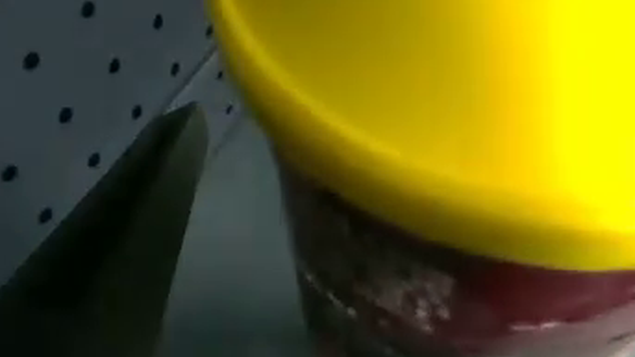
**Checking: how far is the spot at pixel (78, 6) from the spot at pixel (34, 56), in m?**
about 0.021 m

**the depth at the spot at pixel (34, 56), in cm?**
about 19.9 cm

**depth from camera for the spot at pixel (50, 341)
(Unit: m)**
about 0.080 m

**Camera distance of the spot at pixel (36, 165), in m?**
about 0.212 m

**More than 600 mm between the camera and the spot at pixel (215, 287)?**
no

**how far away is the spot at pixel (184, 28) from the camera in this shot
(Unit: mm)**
about 250 mm

